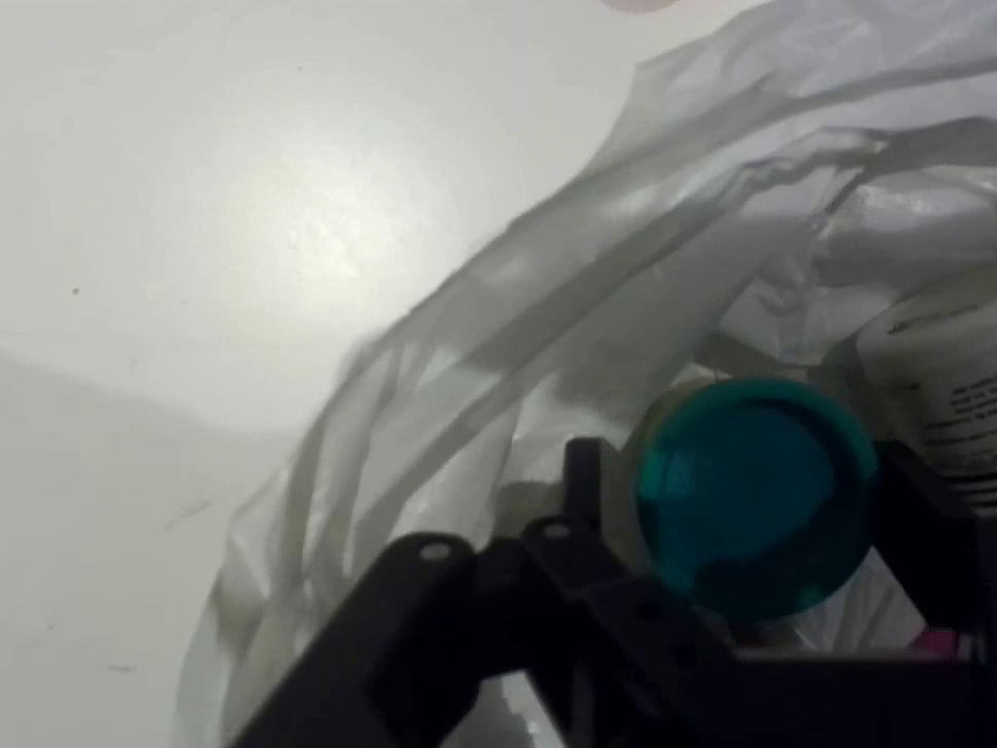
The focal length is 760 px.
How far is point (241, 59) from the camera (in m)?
0.191
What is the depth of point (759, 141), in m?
0.125
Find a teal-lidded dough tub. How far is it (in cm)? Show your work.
Pixel: (755, 504)
Edges: (738, 623), (755, 377)
Size in pixels = √((755 - 738)² + (623 - 377)²) = 247 px
Real size ≈ 5.0 cm
Distance = focal length · real size / size in pixels = 760 · 5.0 / 247 = 15.4 cm
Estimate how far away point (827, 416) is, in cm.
15.3
